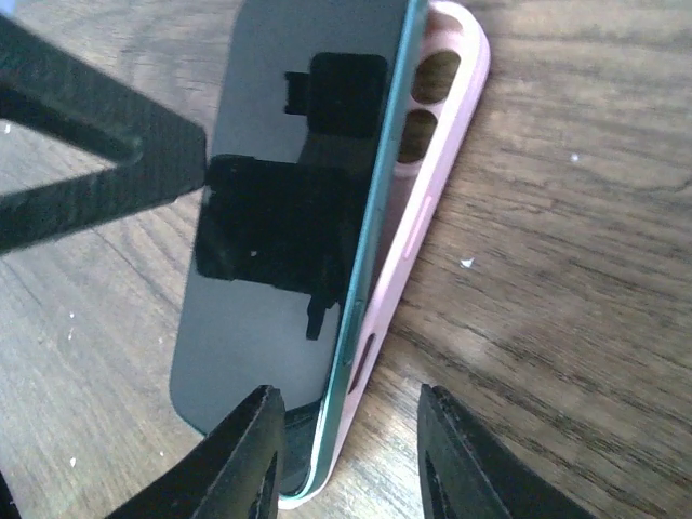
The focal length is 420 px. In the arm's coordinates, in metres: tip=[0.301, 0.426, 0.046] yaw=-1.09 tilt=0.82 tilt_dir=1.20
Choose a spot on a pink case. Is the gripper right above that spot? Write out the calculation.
Pink case: pixel (455, 31)
Going straight down, the gripper lands at: (408, 394)
Error right in the image ~ 0.021 m
Error up in the image ~ 0.098 m
Image right, in the arm's axes = (cos(yaw), sin(yaw)) = (cos(-1.09), sin(-1.09)) = (0.462, -0.887)
Image up, in the arm's axes = (-sin(yaw), cos(yaw)) = (0.887, 0.462)
Move = error right * image right + error up * image up = 0.021 * (0.462, -0.887) + 0.098 * (0.887, 0.462) = (0.097, 0.027) m
Goal = tip + move = (0.301, 0.426) + (0.097, 0.027) = (0.398, 0.453) m
Length of the move = sqrt(0.097**2 + 0.027**2) = 0.101 m
Lined up (within 0.02 m)? 0.101 >= 0.02, so no
